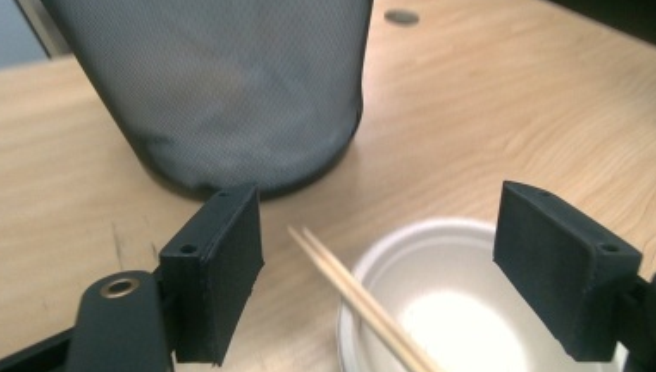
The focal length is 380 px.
Length of the straight line joining pixel (x=550, y=178) and pixel (x=284, y=26)? I need it in cm. Number only.
25.2
Please give distance of pixel (x=109, y=150) from the bowl at (x=457, y=322). I need it in cm. Number only.
29.6
How much extra distance from the camera does the bowl at (x=457, y=322) have compared with pixel (x=618, y=250)? I need it in cm. Number only.
15.3
How far back from the lens is pixel (x=267, y=90)? I need it in cm. Number only.
21.6
What distance separates pixel (x=28, y=166) from the camera? I need it in cm. Number only.
29.9
How far from the camera would you say pixel (x=148, y=61) is? I need it in cm. Number only.
19.3
Where along the depth axis is pixel (x=109, y=150), counting from the camera? I need it in cm. Number only.
31.4
Which of the two, pixel (x=284, y=26) or pixel (x=550, y=178), is further from the camera?
pixel (x=550, y=178)
